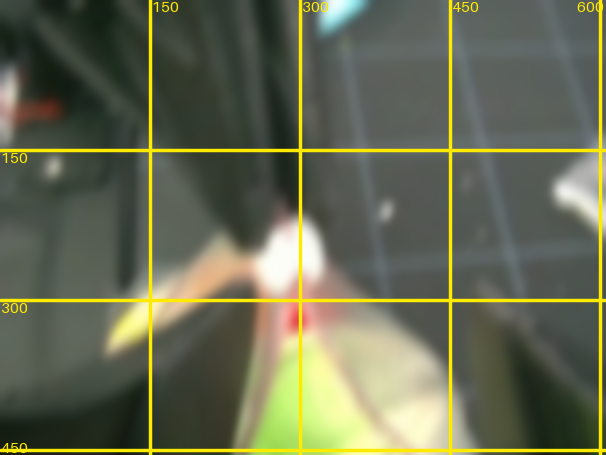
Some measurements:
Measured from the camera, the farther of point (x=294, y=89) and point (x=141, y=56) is point (x=141, y=56).
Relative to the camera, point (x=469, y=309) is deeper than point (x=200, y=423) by 335 millimeters.
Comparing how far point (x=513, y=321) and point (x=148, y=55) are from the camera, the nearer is point (x=513, y=321).
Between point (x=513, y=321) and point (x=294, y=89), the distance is 62 millimeters.
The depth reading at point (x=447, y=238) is 458 millimeters.
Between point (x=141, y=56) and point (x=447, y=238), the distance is 358 millimeters.
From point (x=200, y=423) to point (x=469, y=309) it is 366 millimeters.
